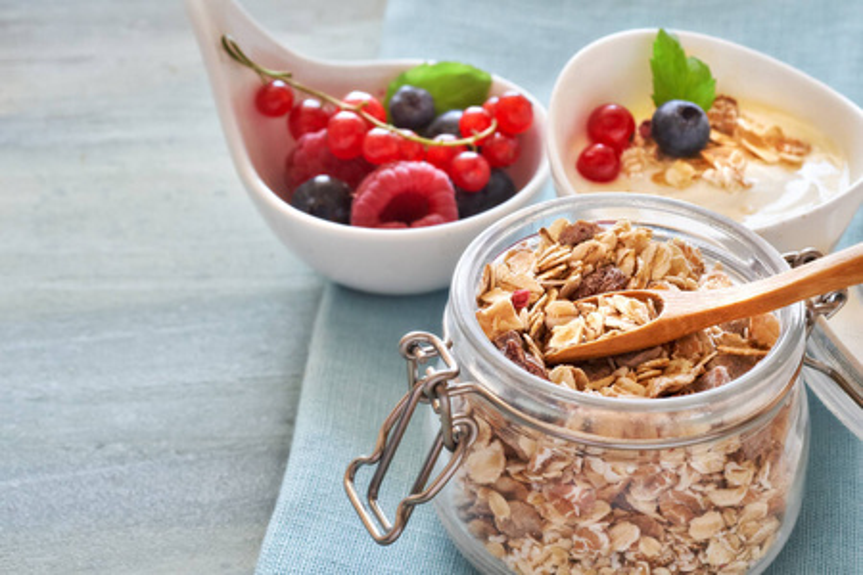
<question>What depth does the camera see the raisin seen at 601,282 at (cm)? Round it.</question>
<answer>31 centimeters</answer>
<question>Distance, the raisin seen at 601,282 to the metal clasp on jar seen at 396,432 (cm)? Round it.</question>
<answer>5 centimeters</answer>
